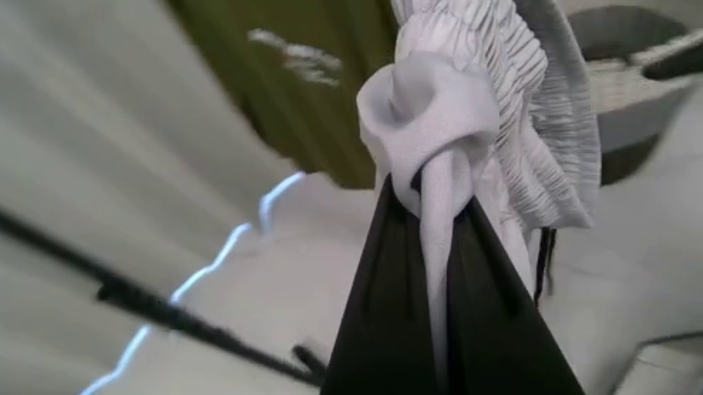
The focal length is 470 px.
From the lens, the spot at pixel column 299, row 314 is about 1.3 meters away.
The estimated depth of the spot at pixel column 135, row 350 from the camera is 1.5 meters.
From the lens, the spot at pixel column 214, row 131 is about 1.3 meters away.
